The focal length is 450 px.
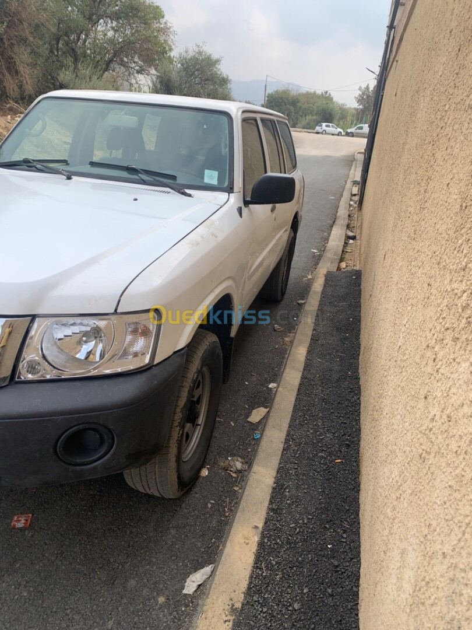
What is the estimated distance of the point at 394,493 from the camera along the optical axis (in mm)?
1547

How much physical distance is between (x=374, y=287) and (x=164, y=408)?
6.96 ft

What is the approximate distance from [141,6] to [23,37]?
876cm

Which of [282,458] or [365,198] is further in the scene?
[365,198]

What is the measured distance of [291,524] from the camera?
228cm

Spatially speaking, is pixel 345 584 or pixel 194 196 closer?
pixel 345 584

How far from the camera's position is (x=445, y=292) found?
134 centimetres

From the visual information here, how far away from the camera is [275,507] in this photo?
7.80ft

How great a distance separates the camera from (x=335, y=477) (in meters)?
2.59

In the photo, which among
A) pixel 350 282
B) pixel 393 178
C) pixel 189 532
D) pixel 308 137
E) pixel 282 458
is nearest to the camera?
pixel 189 532

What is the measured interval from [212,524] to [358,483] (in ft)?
2.75

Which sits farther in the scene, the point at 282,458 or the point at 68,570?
the point at 282,458

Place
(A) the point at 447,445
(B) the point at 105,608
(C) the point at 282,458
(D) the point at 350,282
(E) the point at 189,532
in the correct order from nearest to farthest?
(A) the point at 447,445 < (B) the point at 105,608 < (E) the point at 189,532 < (C) the point at 282,458 < (D) the point at 350,282

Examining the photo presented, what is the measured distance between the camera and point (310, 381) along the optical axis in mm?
3607

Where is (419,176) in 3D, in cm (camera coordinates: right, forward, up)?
(87, 215, 66)

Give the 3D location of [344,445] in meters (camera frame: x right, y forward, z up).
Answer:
(0.69, 2.87, -0.82)

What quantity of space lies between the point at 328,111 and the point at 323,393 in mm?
65360

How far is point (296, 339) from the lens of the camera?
4336 mm

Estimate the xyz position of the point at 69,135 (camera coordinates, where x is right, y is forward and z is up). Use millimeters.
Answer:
(-1213, 3291, 1302)

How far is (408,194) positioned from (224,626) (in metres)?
2.21

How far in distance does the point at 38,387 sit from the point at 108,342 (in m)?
0.29

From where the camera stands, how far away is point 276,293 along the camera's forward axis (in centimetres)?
511

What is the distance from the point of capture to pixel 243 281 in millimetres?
3014
